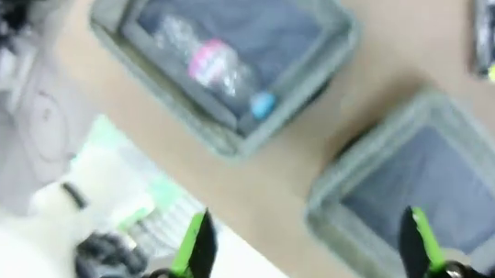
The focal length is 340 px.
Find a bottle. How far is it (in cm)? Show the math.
Position in the image: (213, 63)
Edge pixels: (201, 84), (230, 47)
Apparent size = √((230 − 201)² + (84 − 47)²) = 47 px
Actual size ≈ 5.5 cm
Distance = focal length × actual size / apparent size = 340 × 5.5 / 47 = 39.8 cm
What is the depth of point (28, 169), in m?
1.657
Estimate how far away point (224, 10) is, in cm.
40.5
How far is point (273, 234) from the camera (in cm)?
47.3
